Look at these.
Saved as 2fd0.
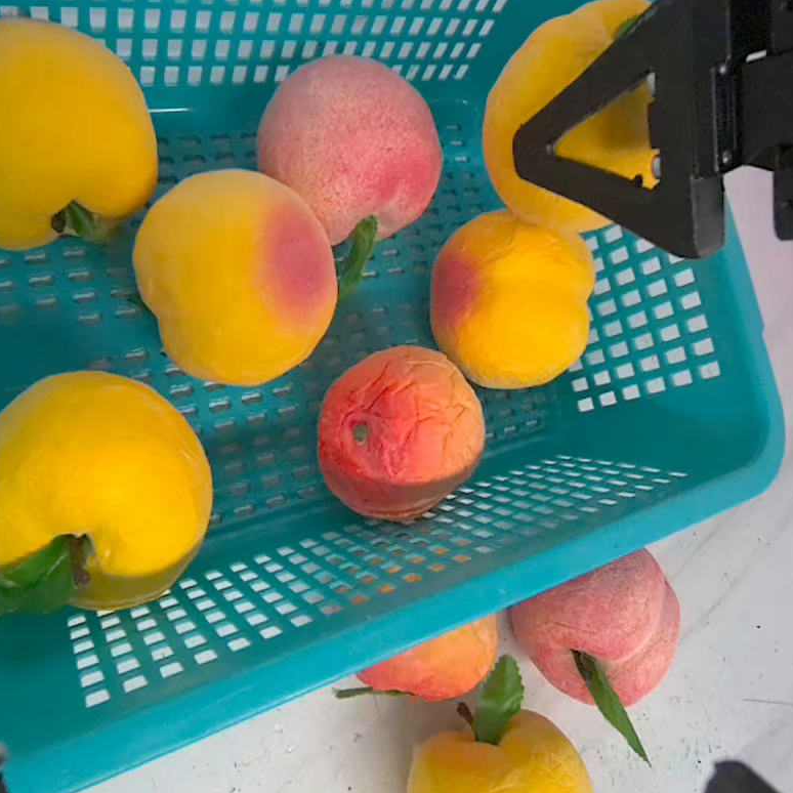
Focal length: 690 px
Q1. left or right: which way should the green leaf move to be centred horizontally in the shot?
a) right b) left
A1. b)

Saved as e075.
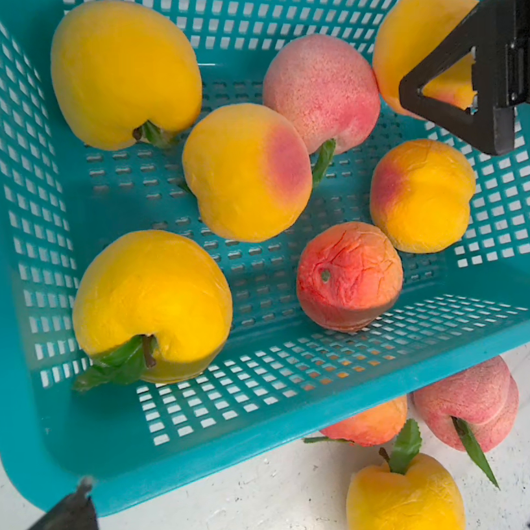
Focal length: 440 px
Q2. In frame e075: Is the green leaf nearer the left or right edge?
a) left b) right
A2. b)

